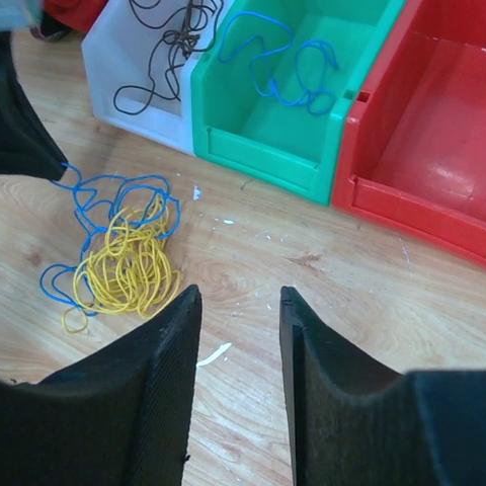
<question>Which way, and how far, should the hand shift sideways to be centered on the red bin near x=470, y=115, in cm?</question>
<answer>Roughly 16.1 centimetres to the right for the red bin near x=470, y=115.</answer>
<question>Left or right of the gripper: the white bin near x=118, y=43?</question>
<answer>Left, I think.</answer>
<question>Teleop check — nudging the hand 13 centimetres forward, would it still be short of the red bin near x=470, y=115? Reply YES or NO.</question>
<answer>YES</answer>
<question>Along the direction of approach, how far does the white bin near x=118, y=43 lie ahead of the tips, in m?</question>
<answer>About 0.296 metres, forward only.</answer>
